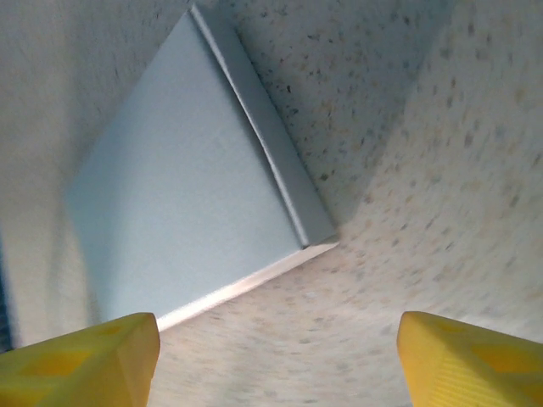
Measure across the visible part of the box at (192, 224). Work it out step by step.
True span ≈ 13.2 cm
Edges: (130, 95), (229, 299)
Apparent span = sqrt((229 - 130)^2 + (299 - 95)^2) = 227 px
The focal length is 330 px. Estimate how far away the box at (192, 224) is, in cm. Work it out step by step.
Distance from the camera = focal length * true span / apparent span = 330 * 13.2 / 227 = 19.2 cm
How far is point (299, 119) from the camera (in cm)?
16.6
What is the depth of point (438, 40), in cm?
12.6
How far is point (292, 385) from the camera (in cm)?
19.1
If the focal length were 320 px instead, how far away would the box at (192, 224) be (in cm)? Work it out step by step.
Distance from the camera = focal length * true span / apparent span = 320 * 13.2 / 227 = 18.6 cm
